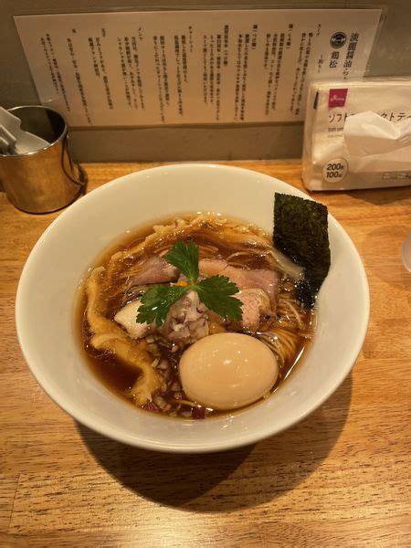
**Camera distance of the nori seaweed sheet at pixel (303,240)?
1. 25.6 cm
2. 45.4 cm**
2.

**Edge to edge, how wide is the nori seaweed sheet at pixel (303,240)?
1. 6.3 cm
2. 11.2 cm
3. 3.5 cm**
3.

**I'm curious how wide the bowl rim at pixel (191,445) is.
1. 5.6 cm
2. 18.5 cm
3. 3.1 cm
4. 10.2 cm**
2.

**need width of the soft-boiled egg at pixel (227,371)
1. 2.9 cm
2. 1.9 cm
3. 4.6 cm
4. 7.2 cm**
3.

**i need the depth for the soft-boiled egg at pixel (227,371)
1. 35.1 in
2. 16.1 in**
2.

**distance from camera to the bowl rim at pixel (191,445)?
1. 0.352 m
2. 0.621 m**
1.

